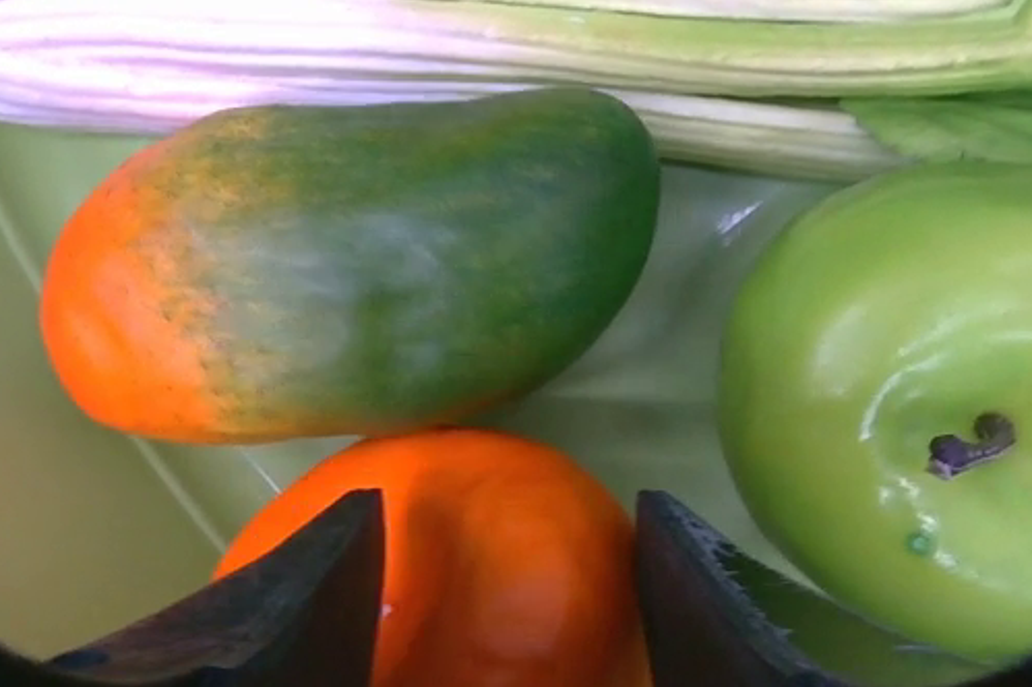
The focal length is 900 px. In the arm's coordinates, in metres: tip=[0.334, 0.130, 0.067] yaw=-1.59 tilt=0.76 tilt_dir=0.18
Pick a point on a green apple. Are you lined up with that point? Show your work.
Green apple: pixel (991, 387)
Where the gripper would land if lowered straight down: (508, 505)
Error right in the image ~ 0.073 m
Error up in the image ~ 0.021 m
Image right, in the arm's axes = (cos(yaw), sin(yaw)) = (cos(-1.59), sin(-1.59)) = (-0.019, -1.000)
Image up, in the arm's axes = (-sin(yaw), cos(yaw)) = (1.000, -0.019)
Move = error right * image right + error up * image up = 0.073 * (-0.019, -1.000) + 0.021 * (1.000, -0.019) = (0.020, -0.073) m
New position = tip + move = (0.334, 0.130) + (0.020, -0.073) = (0.354, 0.057) m
Length of the move = sqrt(0.020**2 + (-0.073)**2) = 0.076 m
Lined up (within 0.02 m)? 0.076 >= 0.02, so no
